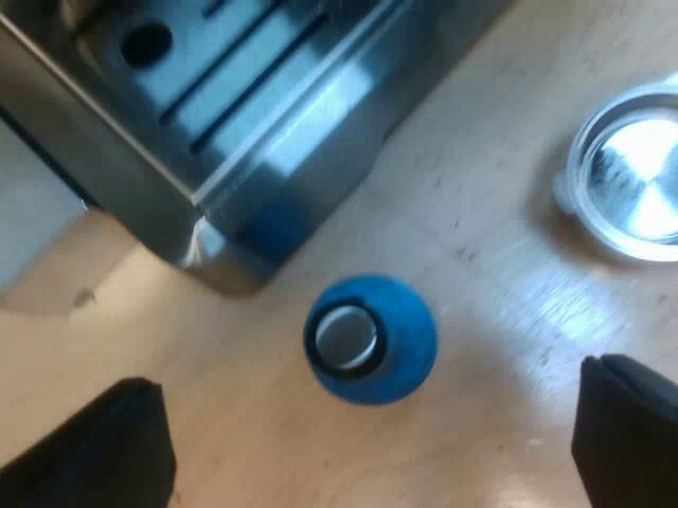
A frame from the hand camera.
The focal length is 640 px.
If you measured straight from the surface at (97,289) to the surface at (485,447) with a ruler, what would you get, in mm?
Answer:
165 millimetres
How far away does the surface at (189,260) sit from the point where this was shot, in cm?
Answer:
20.8 centimetres
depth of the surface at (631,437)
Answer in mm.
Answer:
98 millimetres
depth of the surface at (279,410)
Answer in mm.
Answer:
247 millimetres
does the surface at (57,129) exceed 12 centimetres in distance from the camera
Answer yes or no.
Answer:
Yes
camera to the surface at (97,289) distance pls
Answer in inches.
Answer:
10.4 inches
